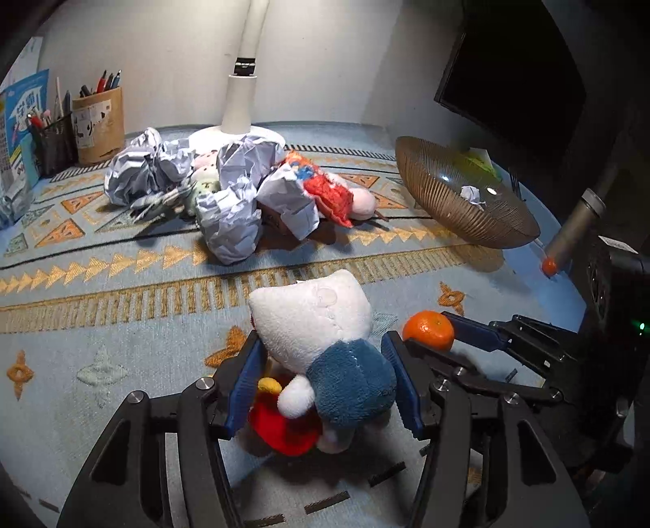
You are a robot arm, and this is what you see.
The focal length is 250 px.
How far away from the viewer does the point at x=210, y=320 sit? Close to 156 millimetres.
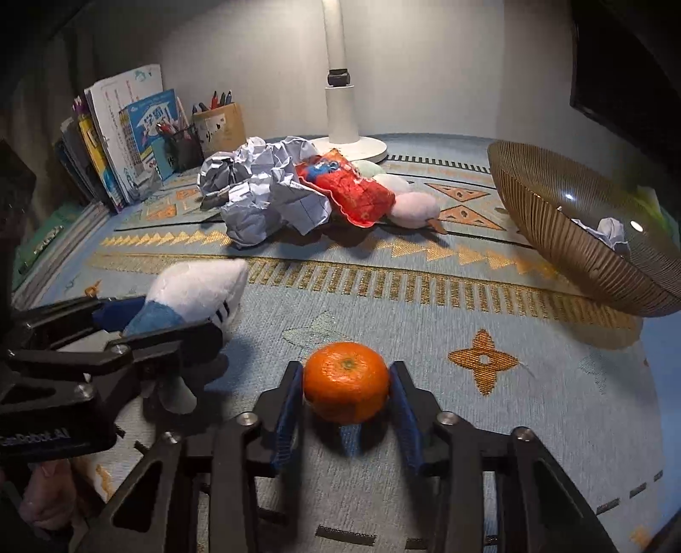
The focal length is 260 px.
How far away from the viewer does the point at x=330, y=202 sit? Close to 199 millimetres.
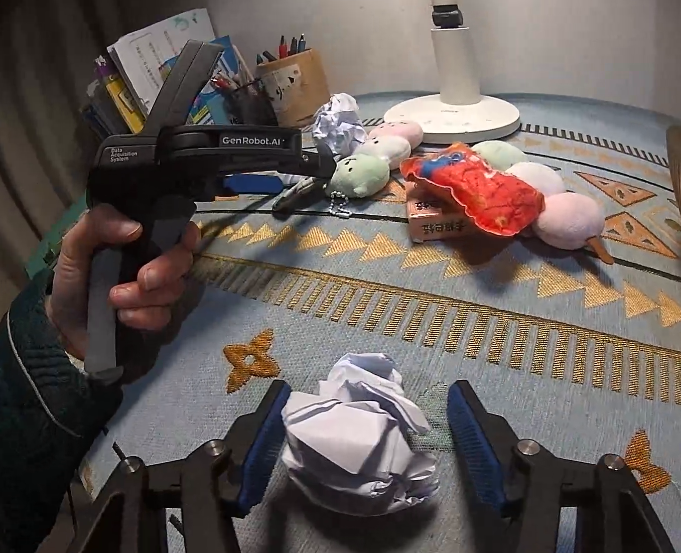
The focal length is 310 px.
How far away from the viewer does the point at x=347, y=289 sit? Close to 180 millimetres.
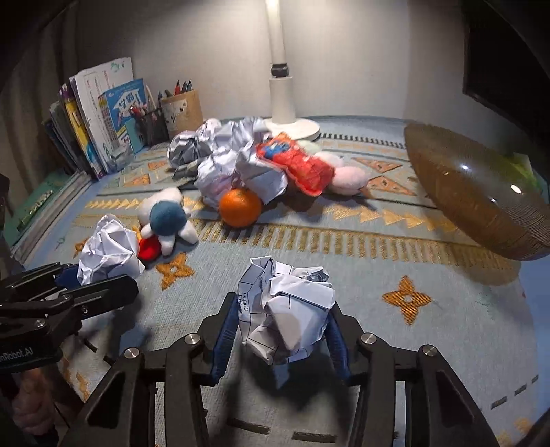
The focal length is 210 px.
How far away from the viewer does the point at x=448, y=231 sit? Close to 182 millimetres.
